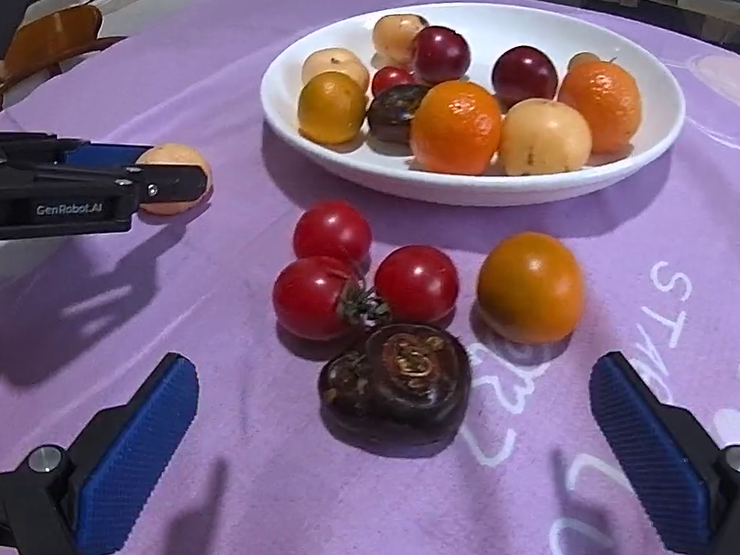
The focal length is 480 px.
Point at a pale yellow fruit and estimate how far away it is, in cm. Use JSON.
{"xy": [545, 139], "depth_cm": 19.9}
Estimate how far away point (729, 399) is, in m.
0.137
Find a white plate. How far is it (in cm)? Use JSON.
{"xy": [493, 30], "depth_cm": 36.1}
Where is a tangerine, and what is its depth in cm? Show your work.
Pixel: (458, 121)
Edge pixels: (411, 122), (501, 131)
Apparent size = sqrt((501 - 411)^2 + (131 - 122)^2) = 90 px
Actual size: about 4.0 cm
Depth = focal length * actual size / apparent size = 480 * 4.0 / 90 = 21.3 cm
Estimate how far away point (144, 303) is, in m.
0.194
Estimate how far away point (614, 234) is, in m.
0.208
